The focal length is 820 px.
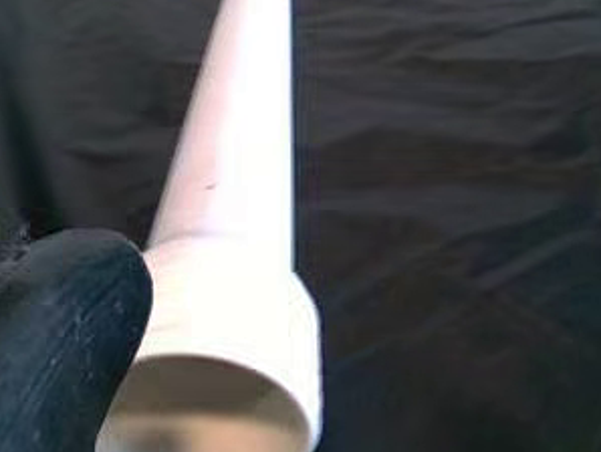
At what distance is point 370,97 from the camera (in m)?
0.281

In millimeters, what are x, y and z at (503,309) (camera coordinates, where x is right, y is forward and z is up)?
(46, 188, -19)

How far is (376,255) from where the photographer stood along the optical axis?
20.6 centimetres

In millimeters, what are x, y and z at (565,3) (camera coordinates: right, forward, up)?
(119, 357, 100)

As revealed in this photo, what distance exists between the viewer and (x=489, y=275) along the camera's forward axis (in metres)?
0.198

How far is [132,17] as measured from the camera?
13.48 inches

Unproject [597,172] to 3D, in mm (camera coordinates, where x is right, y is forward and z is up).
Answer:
(88, 239, 16)

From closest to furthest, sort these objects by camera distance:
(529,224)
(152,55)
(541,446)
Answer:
(541,446), (529,224), (152,55)

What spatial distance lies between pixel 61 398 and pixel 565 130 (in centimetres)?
21.9

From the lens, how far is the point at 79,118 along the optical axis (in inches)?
10.52

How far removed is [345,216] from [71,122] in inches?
4.00

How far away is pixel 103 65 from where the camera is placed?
0.987 ft

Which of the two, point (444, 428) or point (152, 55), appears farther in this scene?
point (152, 55)

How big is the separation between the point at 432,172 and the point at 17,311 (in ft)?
0.585

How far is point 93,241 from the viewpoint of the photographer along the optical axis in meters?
0.093

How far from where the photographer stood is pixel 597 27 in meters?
0.334

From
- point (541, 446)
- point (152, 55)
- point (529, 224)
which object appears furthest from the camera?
point (152, 55)

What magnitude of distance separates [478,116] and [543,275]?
0.086 m

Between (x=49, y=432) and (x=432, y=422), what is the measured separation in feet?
0.338

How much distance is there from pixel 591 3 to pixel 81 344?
33.9cm

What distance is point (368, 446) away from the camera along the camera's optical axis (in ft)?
0.515

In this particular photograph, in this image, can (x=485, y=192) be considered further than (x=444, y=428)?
Yes
